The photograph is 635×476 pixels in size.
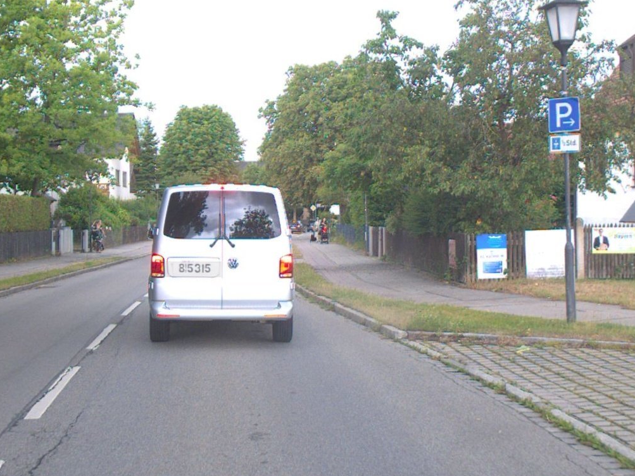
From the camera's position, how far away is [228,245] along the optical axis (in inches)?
481

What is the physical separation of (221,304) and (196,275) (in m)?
0.44

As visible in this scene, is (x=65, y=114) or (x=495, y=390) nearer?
(x=495, y=390)

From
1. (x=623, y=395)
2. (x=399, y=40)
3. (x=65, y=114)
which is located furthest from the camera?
(x=65, y=114)

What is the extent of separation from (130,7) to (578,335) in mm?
32776

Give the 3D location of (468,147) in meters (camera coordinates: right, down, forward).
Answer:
(3.26, -1.88, 22.36)

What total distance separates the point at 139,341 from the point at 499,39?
1057cm

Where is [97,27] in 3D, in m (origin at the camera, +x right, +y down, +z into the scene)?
(-9.14, -8.36, 42.02)

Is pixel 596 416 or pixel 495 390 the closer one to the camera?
pixel 596 416

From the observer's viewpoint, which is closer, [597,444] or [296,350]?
[597,444]

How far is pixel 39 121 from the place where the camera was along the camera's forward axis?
125 ft

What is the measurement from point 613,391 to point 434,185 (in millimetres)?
13362

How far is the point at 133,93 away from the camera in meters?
41.9

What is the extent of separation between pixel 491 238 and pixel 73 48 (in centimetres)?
2606

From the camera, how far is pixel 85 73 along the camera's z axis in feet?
126

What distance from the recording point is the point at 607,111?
24380mm

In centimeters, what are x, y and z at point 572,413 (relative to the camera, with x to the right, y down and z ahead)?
(207, 136, 848)

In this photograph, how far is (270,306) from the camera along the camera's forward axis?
12.3 m

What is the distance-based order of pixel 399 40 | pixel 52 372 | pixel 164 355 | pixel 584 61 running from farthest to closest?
pixel 399 40 → pixel 584 61 → pixel 164 355 → pixel 52 372

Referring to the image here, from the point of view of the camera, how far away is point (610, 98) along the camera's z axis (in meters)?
21.7

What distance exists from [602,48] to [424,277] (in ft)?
21.4

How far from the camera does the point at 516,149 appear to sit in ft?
67.9

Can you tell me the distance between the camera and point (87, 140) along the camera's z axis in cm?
4127
